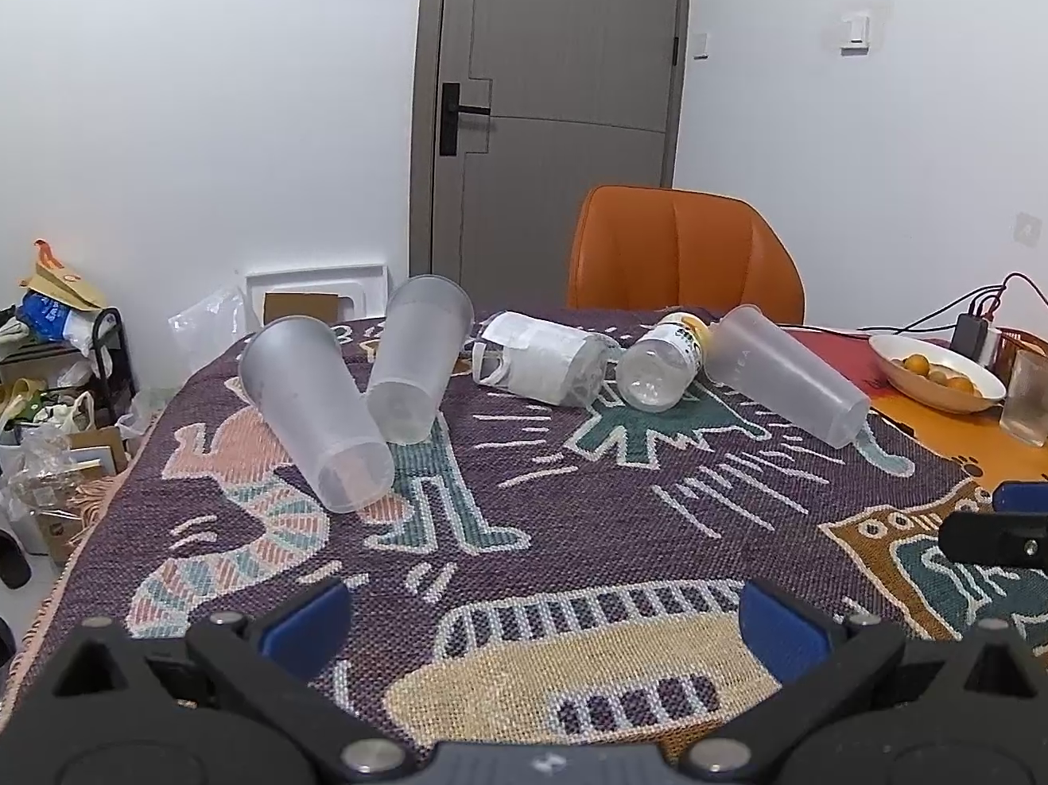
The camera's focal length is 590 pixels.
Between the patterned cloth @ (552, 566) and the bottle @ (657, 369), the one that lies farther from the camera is the bottle.
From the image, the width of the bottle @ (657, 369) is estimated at six centimetres.
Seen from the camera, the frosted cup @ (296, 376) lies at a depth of thirty-seven centimetres.
